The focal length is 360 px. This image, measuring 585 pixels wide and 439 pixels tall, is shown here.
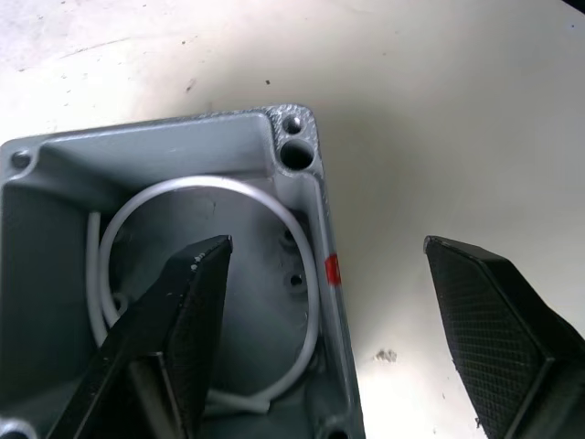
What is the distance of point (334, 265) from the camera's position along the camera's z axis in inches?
2.66

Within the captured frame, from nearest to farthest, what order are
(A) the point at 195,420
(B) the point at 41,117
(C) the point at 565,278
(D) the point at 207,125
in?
(A) the point at 195,420, (D) the point at 207,125, (C) the point at 565,278, (B) the point at 41,117

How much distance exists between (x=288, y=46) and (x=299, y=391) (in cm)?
11.5

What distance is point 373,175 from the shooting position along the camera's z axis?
0.384 ft

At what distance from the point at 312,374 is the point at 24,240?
0.079 metres

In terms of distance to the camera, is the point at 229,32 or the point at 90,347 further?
the point at 229,32

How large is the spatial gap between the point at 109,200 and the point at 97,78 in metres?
0.062

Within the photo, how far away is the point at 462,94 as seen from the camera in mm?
124

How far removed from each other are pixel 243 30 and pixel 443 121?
0.080 meters

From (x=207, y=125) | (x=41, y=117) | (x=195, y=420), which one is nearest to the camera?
(x=195, y=420)

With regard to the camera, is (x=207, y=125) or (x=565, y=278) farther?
(x=565, y=278)

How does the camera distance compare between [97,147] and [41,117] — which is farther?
[41,117]

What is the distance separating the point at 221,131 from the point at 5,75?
0.350 ft

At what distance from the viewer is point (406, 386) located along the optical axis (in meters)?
0.104

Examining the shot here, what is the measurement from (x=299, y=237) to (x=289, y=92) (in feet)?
0.194

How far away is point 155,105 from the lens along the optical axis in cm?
13.0

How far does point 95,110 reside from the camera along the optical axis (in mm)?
132

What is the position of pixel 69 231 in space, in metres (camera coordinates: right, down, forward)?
(-0.062, 0.004, 0.098)

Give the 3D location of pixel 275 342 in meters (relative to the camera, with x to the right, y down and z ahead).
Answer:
(-0.005, 0.037, 0.106)

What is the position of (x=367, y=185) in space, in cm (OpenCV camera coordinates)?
(2.4, -1.1, 11.6)

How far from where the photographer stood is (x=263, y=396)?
95 millimetres

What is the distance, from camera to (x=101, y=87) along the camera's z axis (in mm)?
133

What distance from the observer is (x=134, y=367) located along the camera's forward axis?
0.053 metres
